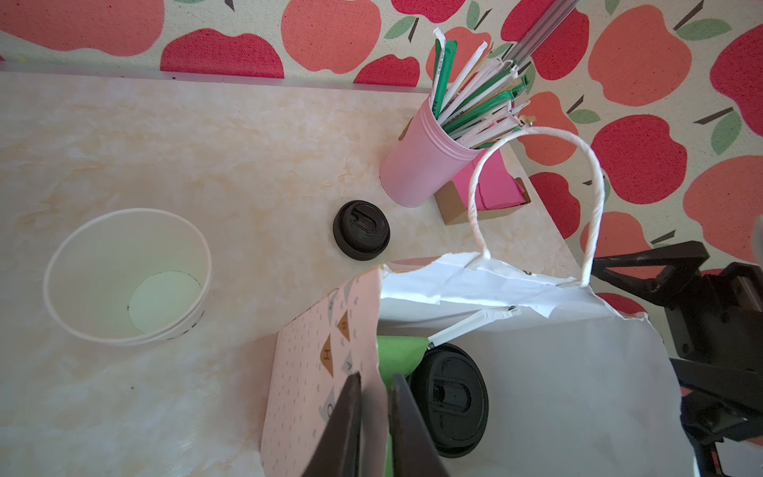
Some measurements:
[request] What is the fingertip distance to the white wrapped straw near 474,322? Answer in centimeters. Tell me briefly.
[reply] Looks like 14.6 centimetres.
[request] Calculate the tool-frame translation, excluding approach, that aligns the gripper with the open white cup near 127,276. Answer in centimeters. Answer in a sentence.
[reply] Move the gripper 22.3 centimetres left and 5.3 centimetres down.
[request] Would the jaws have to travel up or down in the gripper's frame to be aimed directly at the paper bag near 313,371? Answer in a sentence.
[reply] For pointing at the paper bag near 313,371, the required vertical shift in the tool frame is down.
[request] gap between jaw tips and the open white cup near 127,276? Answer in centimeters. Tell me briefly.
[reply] Something like 26.7 centimetres.
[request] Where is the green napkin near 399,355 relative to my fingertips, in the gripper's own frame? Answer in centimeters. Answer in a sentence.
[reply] Using the gripper's own axes, the move from the fingertips to the green napkin near 399,355 is 1.9 centimetres right, 9.9 centimetres down and 9.5 centimetres forward.
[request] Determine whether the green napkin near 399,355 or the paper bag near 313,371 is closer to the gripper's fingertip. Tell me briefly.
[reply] The paper bag.
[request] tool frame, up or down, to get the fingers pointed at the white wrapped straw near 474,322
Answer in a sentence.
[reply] Shift down.
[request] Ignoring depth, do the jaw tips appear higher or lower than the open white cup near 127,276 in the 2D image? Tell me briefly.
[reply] In the 2D image, the jaw tips appear lower than the open white cup near 127,276.
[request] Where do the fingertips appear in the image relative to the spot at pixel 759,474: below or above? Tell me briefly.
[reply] In the image, the fingertips are above the spot at pixel 759,474.
